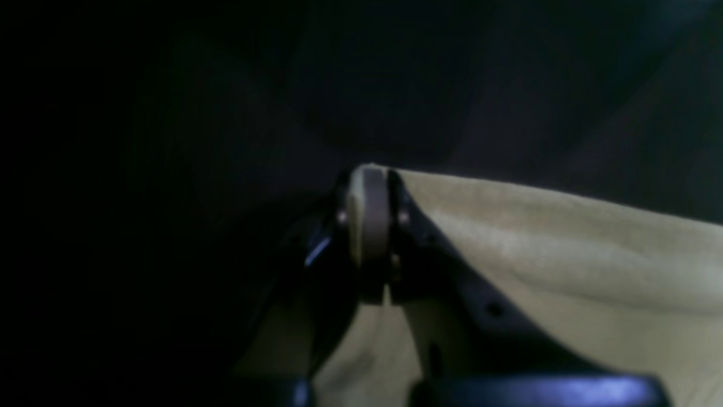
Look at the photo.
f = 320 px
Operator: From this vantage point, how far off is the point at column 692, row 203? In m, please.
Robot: 0.214 meters.
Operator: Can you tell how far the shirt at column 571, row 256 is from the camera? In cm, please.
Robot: 17.0 centimeters.
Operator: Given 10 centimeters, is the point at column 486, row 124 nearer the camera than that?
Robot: No.
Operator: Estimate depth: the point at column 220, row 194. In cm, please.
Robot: 15.6 centimeters.
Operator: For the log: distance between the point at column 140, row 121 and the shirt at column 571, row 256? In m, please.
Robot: 0.228 meters.
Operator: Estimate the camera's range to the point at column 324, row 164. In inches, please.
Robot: 6.5 inches.
